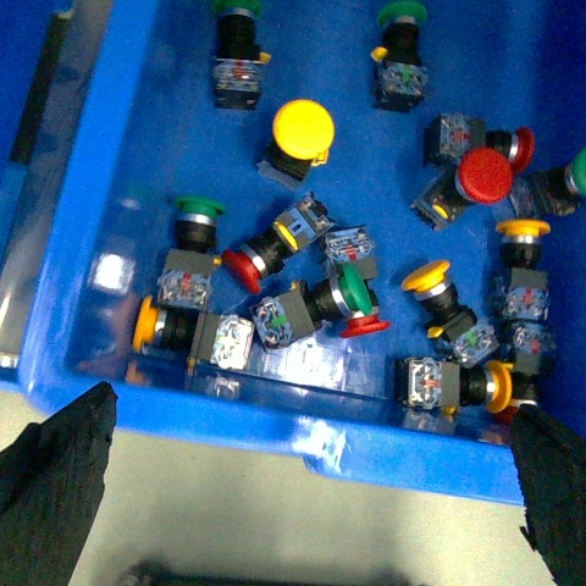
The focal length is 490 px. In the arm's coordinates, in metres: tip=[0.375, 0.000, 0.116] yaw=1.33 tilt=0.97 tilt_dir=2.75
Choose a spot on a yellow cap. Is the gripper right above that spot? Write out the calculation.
Yellow cap: at (304, 128)
Spot straight below the gripper: (239, 451)
Offset right in the picture ≈ 0.043 m
Offset up in the picture ≈ 0.206 m
Picture right, in the arm's axes = (cos(yaw), sin(yaw)) = (cos(1.33), sin(1.33)) = (0.238, 0.971)
Picture up, in the arm's axes = (-sin(yaw), cos(yaw)) = (-0.971, 0.238)
Move = offset right × picture right + offset up × picture up = 0.043 × (0.238, 0.971) + 0.206 × (-0.971, 0.238) = (-0.190, 0.091) m
Target = tip + move = (0.375, 0.000) + (-0.190, 0.091) = (0.185, 0.091) m
Length of the move = √((-0.190)² + 0.091²) = 0.211 m
Lined up (within 0.02 m)? 0.211 ≥ 0.02, so no
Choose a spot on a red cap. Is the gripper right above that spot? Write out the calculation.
Red cap: at (486, 177)
Spot straight below the gripper: (239, 451)
Offset right in the picture ≈ 0.164 m
Offset up in the picture ≈ 0.186 m
Picture right, in the arm's axes = (cos(yaw), sin(yaw)) = (cos(1.33), sin(1.33)) = (0.238, 0.971)
Picture up, in the arm's axes = (-sin(yaw), cos(yaw)) = (-0.971, 0.238)
Move = offset right × picture right + offset up × picture up = 0.164 × (0.238, 0.971) + 0.186 × (-0.971, 0.238) = (-0.142, 0.204) m
Target = tip + move = (0.375, 0.000) + (-0.142, 0.204) = (0.233, 0.204) m
Length of the move = √((-0.142)² + 0.204²) = 0.249 m
Lined up (within 0.02 m)? 0.249 ≥ 0.02, so no
